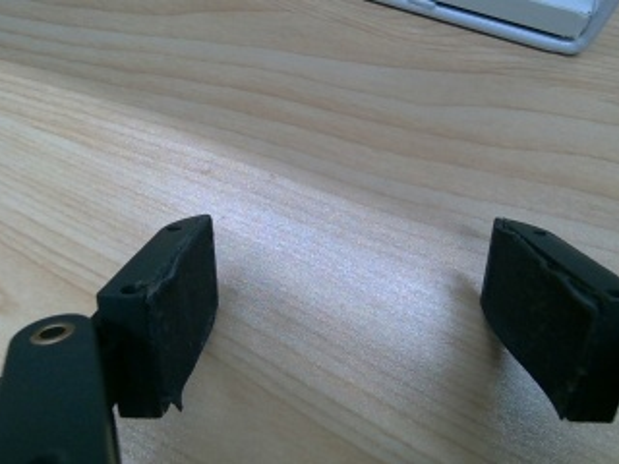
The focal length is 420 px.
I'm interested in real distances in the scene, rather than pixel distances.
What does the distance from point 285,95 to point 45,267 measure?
8.7 centimetres

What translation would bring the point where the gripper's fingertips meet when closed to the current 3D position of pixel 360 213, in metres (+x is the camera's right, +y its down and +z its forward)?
(0.004, -0.012, 0.006)

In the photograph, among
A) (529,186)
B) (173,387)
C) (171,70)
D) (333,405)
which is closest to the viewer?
(173,387)

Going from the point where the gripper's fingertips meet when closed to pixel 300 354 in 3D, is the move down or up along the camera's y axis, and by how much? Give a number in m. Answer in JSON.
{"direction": "down", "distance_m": 0.023}

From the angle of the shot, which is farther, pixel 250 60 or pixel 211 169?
pixel 250 60

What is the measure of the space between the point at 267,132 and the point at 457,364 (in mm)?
86

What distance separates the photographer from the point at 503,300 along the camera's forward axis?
0.085 meters

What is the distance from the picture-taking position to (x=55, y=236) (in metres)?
0.115

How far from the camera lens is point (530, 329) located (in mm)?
76

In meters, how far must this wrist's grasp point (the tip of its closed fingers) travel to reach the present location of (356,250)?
0.003

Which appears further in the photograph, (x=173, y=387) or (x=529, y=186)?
(x=529, y=186)

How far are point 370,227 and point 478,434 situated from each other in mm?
56

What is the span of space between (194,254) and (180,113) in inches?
2.87

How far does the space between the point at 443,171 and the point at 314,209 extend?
4.1cm

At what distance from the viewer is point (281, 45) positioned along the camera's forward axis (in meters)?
0.151

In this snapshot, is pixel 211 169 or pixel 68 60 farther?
pixel 68 60

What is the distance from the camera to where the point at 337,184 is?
12.2 cm

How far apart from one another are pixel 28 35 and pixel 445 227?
6.40 inches

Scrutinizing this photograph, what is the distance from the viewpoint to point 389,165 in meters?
0.126

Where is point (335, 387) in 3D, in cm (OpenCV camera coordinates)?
(0.6, 3.6, 9.6)

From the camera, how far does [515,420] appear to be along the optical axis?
0.092 metres

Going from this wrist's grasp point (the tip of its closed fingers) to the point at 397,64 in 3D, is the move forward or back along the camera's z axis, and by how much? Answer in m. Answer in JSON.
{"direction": "forward", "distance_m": 0.034}

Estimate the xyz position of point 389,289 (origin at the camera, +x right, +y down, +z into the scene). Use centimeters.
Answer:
(2.1, 1.5, 10.7)

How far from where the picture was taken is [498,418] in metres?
0.093

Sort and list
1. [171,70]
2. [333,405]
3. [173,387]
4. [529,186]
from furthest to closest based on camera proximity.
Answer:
[171,70] > [529,186] > [333,405] > [173,387]

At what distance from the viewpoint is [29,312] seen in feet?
0.345

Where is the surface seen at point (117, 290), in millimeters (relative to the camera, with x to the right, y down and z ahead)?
(-28, 9, 62)
